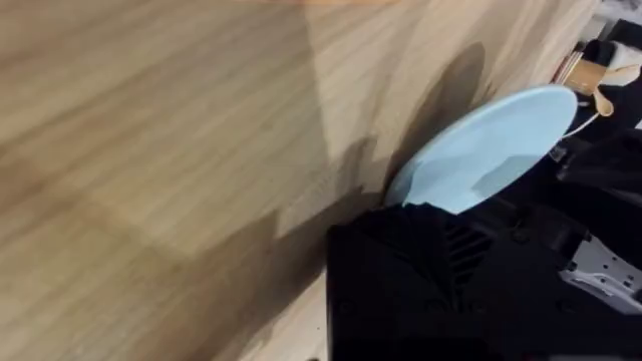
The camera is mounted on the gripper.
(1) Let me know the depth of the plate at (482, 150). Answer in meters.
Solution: 0.194 m
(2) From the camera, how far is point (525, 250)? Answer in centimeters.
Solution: 15.0 cm
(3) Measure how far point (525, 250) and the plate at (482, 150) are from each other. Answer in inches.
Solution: 2.5 in
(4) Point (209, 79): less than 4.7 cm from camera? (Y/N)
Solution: N
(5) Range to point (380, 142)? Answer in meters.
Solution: 0.149 m
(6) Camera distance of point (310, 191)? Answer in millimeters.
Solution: 119 mm
